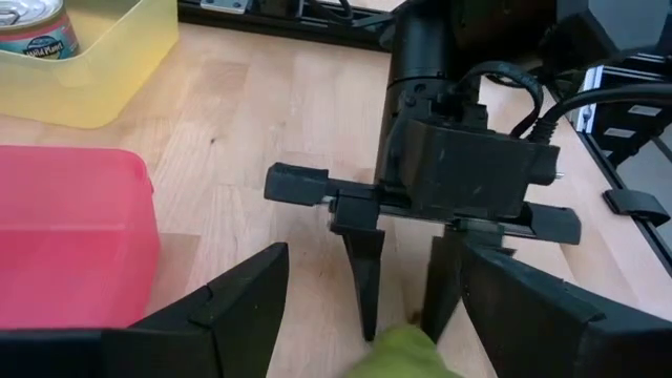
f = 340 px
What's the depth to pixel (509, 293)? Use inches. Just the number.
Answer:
3.0
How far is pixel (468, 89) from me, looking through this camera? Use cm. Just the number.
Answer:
18.0
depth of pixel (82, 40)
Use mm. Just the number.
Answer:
343
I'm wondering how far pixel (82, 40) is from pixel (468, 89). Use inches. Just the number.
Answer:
15.1
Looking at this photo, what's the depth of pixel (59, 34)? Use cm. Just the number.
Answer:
30.0
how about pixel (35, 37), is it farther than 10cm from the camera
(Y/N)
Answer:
Y.
